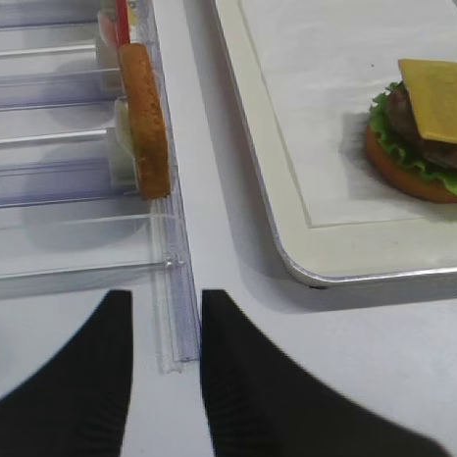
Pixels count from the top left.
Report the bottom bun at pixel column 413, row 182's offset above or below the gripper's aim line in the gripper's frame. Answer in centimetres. Down by 3.0 centimeters
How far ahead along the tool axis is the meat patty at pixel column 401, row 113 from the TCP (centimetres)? About 22.2 centimeters
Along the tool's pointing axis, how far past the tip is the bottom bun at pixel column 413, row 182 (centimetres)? About 20.8 centimeters
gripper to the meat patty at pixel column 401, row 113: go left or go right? Right
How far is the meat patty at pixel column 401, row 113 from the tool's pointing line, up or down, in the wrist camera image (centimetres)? Up by 1.4 centimeters
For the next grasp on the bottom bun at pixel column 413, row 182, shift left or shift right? Right
